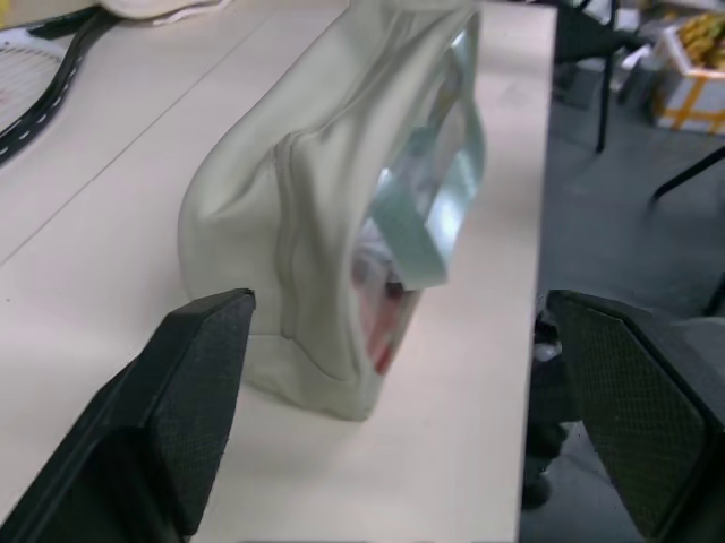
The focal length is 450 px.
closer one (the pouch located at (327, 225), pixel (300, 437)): The pouch located at (327, 225).
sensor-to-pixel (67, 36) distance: 52.7 centimeters.
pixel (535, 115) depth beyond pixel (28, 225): 12.4 centimeters.
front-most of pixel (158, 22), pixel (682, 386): Pixel (682, 386).
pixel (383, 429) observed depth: 25.2 centimeters.
